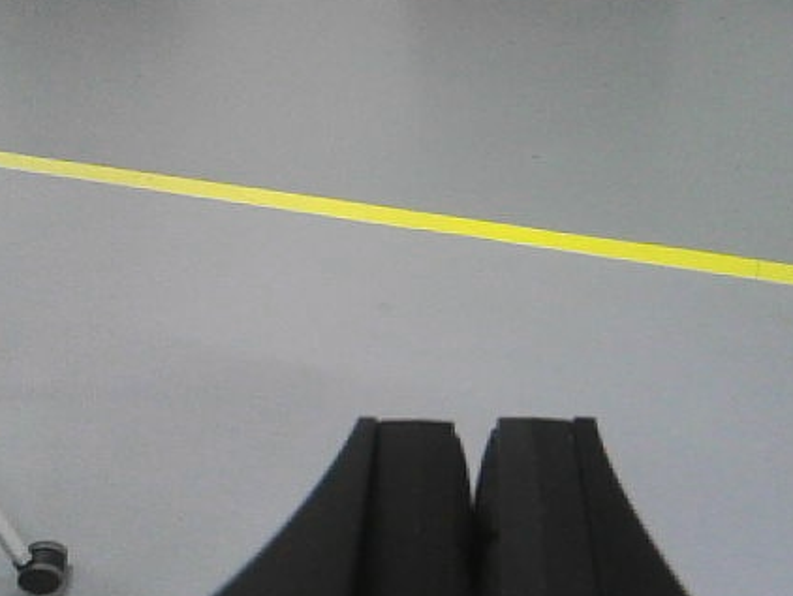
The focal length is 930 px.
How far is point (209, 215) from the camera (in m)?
1.759
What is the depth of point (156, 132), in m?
2.053
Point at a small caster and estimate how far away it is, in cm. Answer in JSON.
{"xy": [40, 578], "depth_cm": 108.8}
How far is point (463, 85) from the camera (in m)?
2.156
